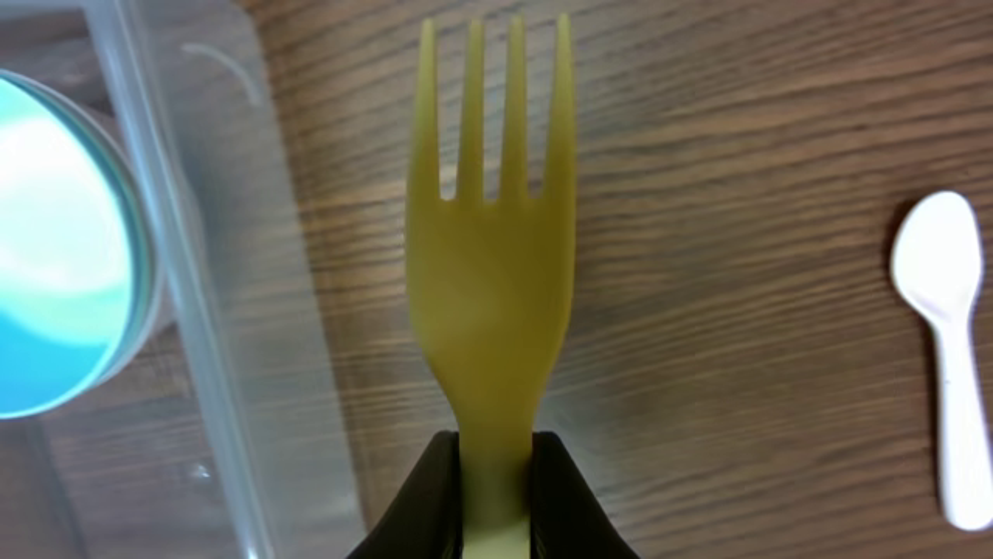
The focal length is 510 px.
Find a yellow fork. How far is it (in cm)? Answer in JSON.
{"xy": [491, 247], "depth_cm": 8.9}
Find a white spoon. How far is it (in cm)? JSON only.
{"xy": [939, 247], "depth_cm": 19.8}
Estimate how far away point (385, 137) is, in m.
0.212
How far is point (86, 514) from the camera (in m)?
0.264
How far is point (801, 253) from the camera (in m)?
0.211
